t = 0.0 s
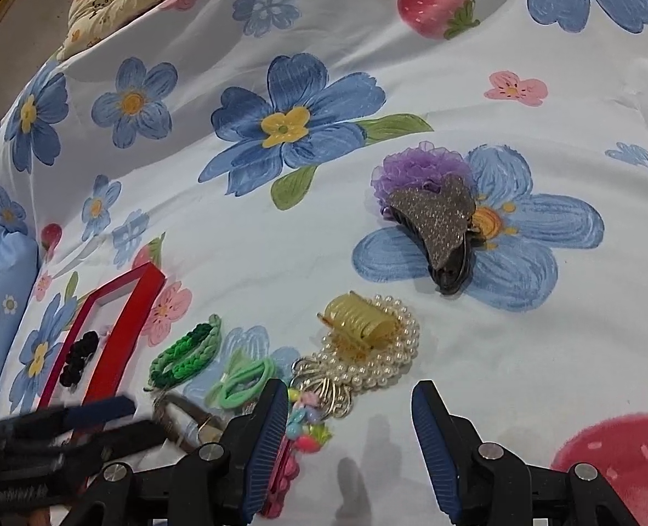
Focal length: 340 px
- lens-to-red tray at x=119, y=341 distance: 0.299 m.
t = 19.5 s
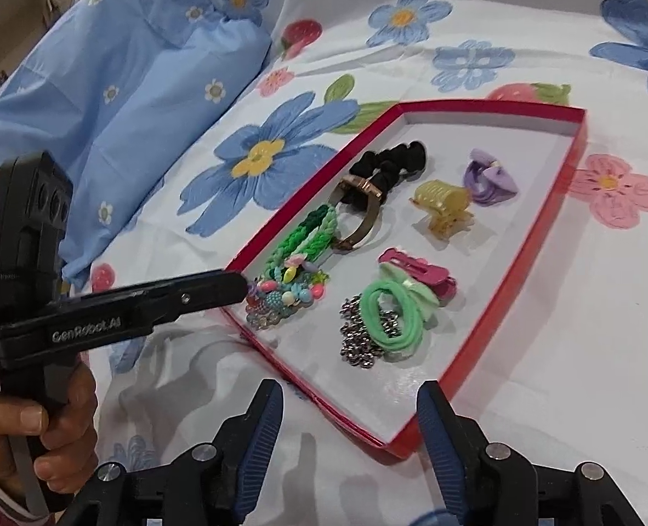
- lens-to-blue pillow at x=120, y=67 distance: 0.617 m.
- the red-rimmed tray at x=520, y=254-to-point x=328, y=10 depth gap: 0.358 m.
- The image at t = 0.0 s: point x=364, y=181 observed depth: 0.317 m.
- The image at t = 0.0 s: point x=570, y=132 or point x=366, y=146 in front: Point x=570, y=132.
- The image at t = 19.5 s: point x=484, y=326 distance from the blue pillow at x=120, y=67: 0.912 m.
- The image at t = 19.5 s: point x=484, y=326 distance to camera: 0.140 m.
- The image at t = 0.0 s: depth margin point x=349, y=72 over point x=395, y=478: 0.309 m.
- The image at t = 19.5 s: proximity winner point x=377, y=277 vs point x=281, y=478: Point x=281, y=478.
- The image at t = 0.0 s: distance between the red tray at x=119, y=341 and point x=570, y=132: 0.511 m.
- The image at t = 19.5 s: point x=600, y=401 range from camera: 0.108 m.
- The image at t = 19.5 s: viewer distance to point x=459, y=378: 0.142 m.
